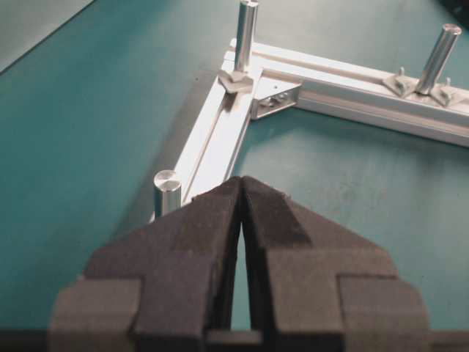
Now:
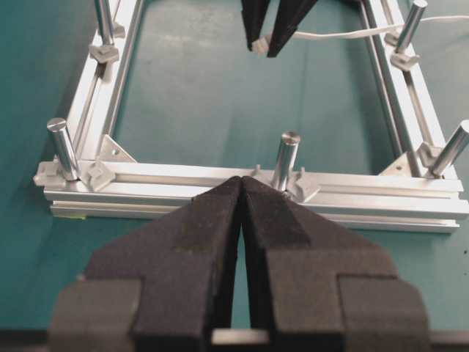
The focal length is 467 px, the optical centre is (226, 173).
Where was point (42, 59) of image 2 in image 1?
[59, 237]
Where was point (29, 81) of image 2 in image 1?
[25, 281]
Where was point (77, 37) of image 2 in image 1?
[128, 200]
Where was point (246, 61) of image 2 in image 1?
hidden
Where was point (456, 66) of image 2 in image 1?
out of view
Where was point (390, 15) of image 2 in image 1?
out of view
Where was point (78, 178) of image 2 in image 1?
out of view
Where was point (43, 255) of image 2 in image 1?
out of view
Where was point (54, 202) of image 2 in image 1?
out of view
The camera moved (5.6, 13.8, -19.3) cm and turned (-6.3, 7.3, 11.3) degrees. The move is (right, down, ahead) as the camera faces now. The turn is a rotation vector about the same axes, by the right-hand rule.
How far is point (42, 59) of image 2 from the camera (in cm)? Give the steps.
Same point in image 1: (59, 237)
Lens distortion: small
Corrected for the turn = (59, 237) rotated by (6.3, -7.3, -11.3) degrees = (3, 226)
Shift in y = 226 - 59 = 167 px
Pixels from centre = 226 - 173 = 53 px
Depth = (focal length · move down - pixels from centre · move ahead) / shift = (467 · 13.8 - 53 · (-19.3)) / 167 = (6444.6 - (-1022.9)) / 167 = 7467.5 / 167 = 44.7 cm
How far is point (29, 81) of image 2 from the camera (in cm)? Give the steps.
Same point in image 1: (25, 281)
Lens distortion: small
Corrected for the turn = (25, 281) rotated by (6.3, -7.3, -11.3) degrees = (-22, 278)
Shift in y = 278 - 81 = 197 px
Pixels from centre = 278 - 173 = 105 px
Depth = (focal length · move down - pixels from centre · move ahead) / shift = (467 · 13.8 - 105 · (-19.3)) / 197 = (6444.6 - (-2026.5)) / 197 = 8471.1 / 197 = 43.0 cm
